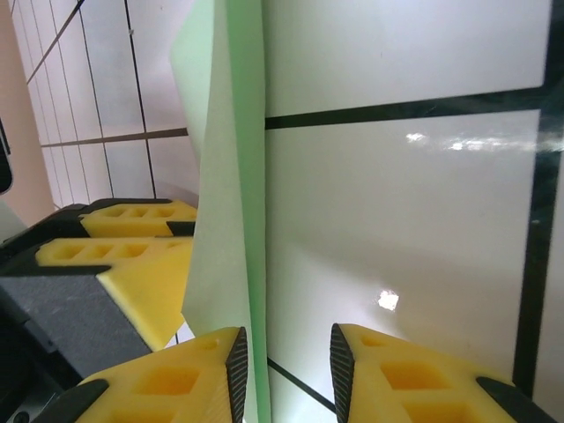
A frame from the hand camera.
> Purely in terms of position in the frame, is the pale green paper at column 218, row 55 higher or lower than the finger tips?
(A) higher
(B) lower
(A)
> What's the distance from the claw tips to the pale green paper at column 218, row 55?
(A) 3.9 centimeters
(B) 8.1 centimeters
(B)
